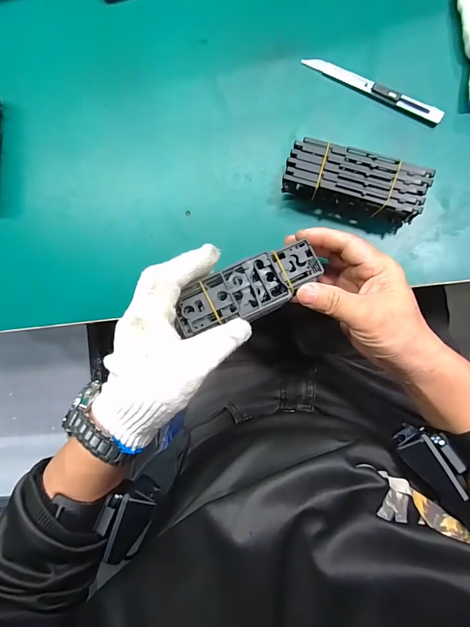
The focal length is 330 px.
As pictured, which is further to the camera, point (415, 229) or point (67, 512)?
point (415, 229)

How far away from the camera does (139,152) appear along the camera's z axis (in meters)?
0.383

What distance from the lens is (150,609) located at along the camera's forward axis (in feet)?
0.625

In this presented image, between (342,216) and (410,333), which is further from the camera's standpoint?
(342,216)

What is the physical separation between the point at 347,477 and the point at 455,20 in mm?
441

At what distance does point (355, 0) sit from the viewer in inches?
13.62

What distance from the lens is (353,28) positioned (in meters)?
0.348

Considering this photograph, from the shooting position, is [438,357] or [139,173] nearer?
[438,357]

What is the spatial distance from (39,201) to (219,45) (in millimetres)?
274

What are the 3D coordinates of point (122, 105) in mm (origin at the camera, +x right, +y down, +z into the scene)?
(-133, -245, 390)

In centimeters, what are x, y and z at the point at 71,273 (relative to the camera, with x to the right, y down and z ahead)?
(-22.6, -5.5, 45.7)

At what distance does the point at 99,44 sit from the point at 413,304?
1.492 ft

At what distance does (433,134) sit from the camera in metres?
0.328

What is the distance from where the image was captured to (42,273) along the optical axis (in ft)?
1.555

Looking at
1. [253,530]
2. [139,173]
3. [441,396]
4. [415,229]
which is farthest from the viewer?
[139,173]

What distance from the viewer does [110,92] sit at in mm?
393

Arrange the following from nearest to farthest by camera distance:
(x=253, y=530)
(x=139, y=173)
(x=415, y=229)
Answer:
(x=253, y=530) < (x=415, y=229) < (x=139, y=173)

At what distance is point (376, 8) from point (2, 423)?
0.973 metres

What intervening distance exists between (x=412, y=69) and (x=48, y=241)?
18.02 inches

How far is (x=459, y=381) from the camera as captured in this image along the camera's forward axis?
26.6cm

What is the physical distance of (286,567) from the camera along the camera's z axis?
0.684ft

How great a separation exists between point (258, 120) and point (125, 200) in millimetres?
173

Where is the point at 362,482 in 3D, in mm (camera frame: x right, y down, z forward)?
(105, 140, 273)
